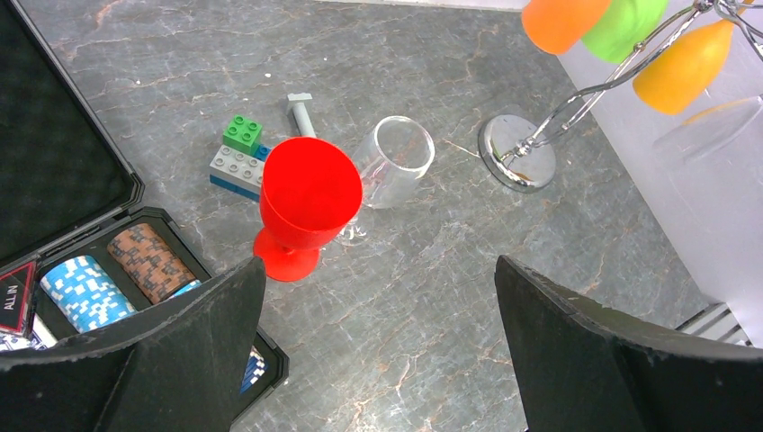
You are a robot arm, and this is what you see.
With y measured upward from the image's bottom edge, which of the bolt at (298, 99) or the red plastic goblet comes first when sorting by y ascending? the red plastic goblet
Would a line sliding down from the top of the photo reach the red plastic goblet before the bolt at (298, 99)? no
